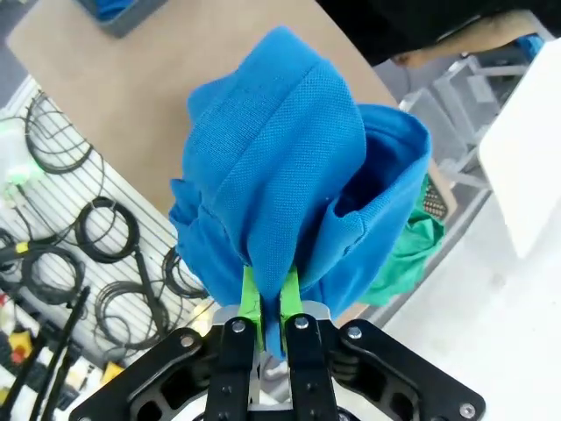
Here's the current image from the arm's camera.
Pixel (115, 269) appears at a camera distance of 0.80 meters.
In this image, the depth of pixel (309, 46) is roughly 0.65 meters.
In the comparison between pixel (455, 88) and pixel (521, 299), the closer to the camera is pixel (521, 299).
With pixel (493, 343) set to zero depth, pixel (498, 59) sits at 0.27 meters.
